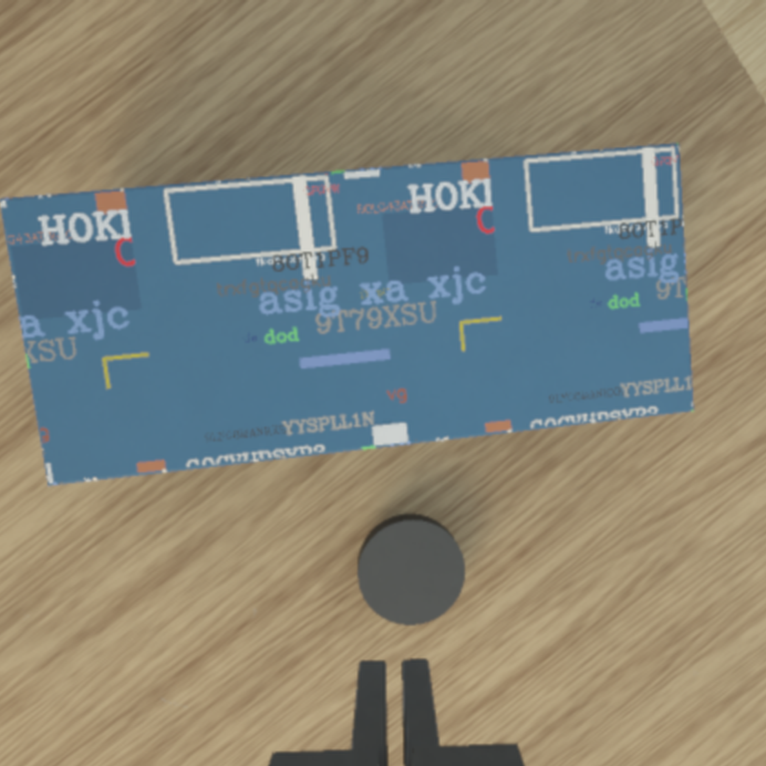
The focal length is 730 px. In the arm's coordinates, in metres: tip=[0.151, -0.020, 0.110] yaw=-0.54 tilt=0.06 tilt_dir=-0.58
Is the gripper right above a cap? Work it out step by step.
Cap: at (411, 569)
Where the gripper would land: (373, 558)
Gap right in the image ~ 0.013 m
Gap up in the image ~ -0.005 m
Image right, in the arm's axes = (cos(yaw), sin(yaw)) = (cos(-0.54), sin(-0.54)) = (0.858, -0.514)
Image up, in the arm's axes = (-sin(yaw), cos(yaw)) = (0.514, 0.858)
Move = gap right * image right + gap up * image up = 0.013 * (0.858, -0.514) + (-0.005) * (0.514, 0.858) = (0.009, -0.011) m
New position = tip + move = (0.151, -0.020) + (0.009, -0.011) = (0.160, -0.031) m
Distance to move = sqrt(0.009**2 + (-0.011)**2) = 0.014 m
Lined up (within 0.02 m)? 0.014 < 0.02, so yes
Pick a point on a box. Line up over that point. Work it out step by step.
Box: at (351, 309)
Where the gripper would land: (373, 558)
Gap right in the image ~ -0.007 m
Gap up in the image ~ 0.081 m
Image right, in the arm's axes = (cos(yaw), sin(yaw)) = (cos(-0.54), sin(-0.54)) = (0.858, -0.514)
Image up, in the arm's axes = (-sin(yaw), cos(yaw)) = (0.514, 0.858)
Move = gap right * image right + gap up * image up = -0.007 * (0.858, -0.514) + 0.081 * (0.514, 0.858) = (0.036, 0.073) m
New position = tip + move = (0.151, -0.020) + (0.036, 0.073) = (0.187, 0.053) m
Distance to move = sqrt(0.036**2 + 0.073**2) = 0.081 m
Lined up before moving (within 0.02 m)? 0.081 >= 0.02, so no
